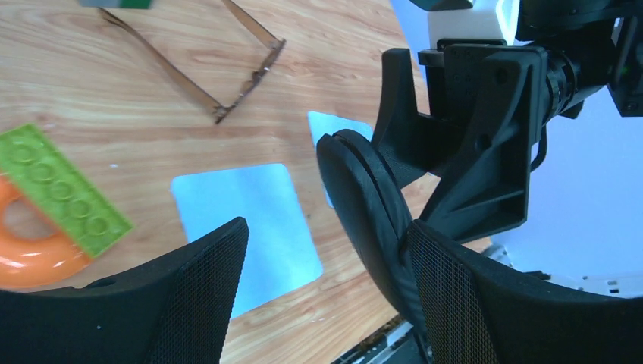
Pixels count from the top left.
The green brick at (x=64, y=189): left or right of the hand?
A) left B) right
A
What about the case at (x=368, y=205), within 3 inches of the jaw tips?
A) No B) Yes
B
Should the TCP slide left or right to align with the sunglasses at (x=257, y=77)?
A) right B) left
B
